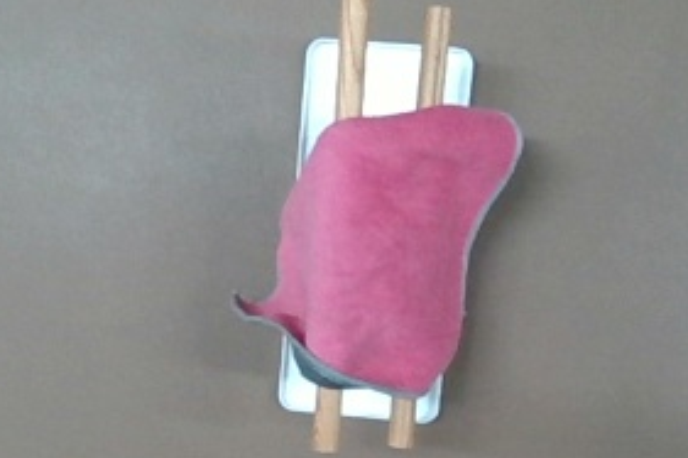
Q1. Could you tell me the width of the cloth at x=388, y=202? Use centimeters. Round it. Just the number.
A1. 11

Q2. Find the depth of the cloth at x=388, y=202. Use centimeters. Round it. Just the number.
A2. 50

